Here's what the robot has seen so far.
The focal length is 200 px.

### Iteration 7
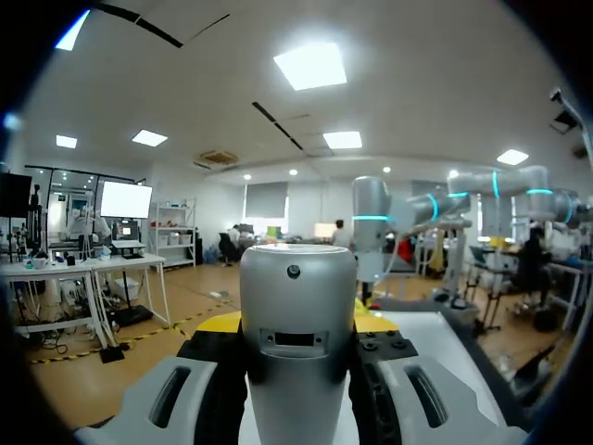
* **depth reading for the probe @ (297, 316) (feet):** 0.2
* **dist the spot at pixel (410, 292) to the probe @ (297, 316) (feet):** 11.4
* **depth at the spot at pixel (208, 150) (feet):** 11.4
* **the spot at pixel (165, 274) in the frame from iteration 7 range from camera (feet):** 10.6
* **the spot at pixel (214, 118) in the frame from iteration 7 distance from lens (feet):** 7.7

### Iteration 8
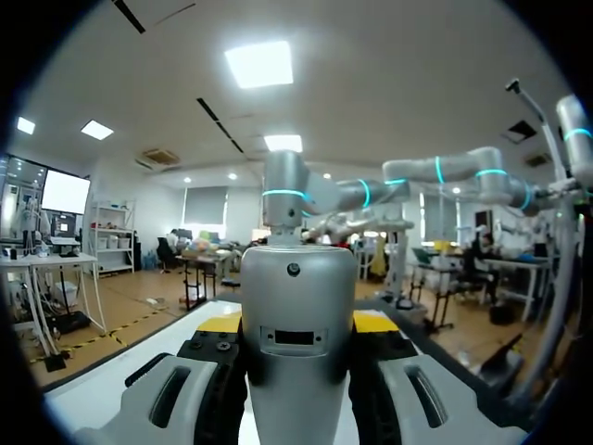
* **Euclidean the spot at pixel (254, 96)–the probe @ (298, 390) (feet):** 8.4
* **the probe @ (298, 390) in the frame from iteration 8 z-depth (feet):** 0.2

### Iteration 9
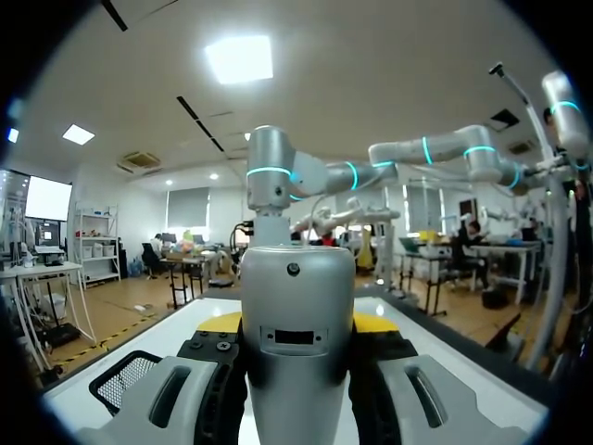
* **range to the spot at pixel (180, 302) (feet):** 6.8
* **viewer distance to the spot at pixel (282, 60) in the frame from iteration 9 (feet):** 4.6
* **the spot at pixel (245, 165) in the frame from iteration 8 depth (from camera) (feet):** 12.9
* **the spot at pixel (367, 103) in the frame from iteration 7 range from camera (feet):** 6.6
